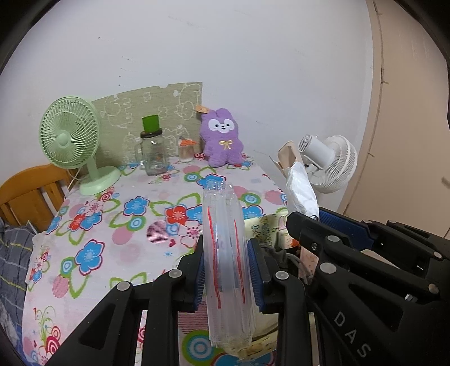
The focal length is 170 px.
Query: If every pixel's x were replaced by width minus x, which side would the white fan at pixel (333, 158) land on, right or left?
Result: left
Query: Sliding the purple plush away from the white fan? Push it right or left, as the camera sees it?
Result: left
